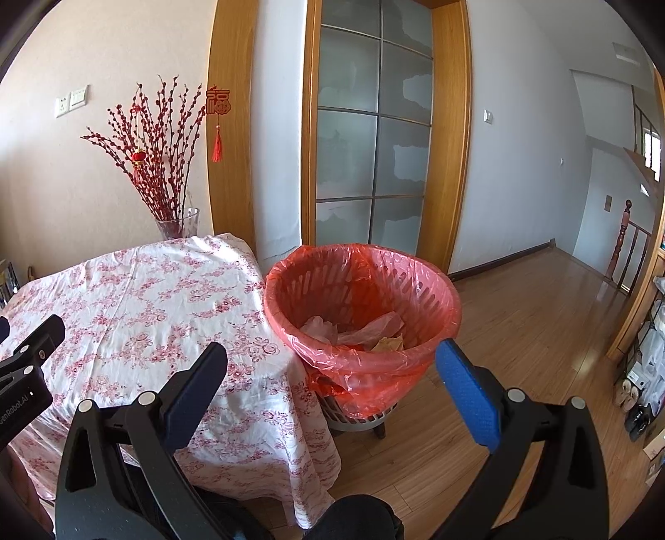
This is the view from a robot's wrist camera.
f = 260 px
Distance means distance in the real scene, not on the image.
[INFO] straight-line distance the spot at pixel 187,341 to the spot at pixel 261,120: 85.1 cm
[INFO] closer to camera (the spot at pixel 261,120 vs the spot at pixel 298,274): the spot at pixel 298,274
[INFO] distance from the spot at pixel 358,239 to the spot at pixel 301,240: 60.1 cm
